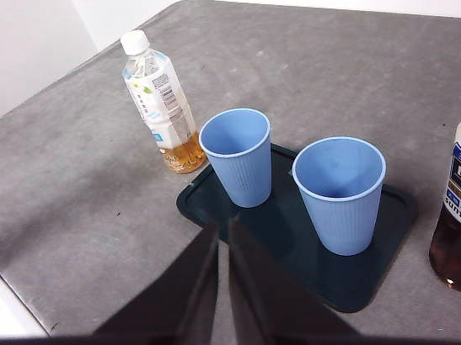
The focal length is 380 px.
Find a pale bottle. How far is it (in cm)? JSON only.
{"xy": [162, 105], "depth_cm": 46.8}
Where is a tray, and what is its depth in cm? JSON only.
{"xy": [375, 277], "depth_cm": 37.8}
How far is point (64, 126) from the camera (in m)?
0.743
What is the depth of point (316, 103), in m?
0.600
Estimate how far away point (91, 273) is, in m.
0.472
